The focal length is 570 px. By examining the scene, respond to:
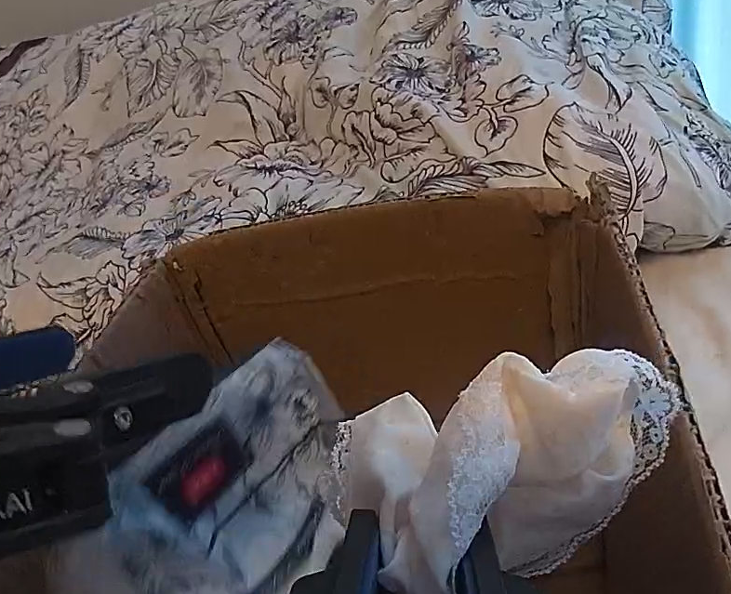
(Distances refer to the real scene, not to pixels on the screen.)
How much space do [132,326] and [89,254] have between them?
283mm

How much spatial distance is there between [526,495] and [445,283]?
0.177 m

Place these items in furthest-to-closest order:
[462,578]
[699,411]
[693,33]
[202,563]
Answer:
[693,33], [699,411], [202,563], [462,578]

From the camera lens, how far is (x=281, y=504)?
0.650 ft

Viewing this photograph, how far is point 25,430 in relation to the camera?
0.308ft

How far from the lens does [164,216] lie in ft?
1.691

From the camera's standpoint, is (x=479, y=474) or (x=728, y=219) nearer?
(x=479, y=474)

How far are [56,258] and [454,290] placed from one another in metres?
0.426

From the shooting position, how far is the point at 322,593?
0.082 meters

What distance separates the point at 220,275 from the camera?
0.293 m

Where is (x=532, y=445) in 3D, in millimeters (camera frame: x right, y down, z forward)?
(33, 29, 108)

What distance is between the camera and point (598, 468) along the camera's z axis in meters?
0.107

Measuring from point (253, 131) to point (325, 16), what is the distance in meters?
0.158

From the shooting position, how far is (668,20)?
0.613 meters

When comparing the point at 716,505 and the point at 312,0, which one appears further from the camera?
the point at 312,0

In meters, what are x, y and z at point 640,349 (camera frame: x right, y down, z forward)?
(0.089, 0.015, 0.172)

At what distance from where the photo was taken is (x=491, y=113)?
416 millimetres

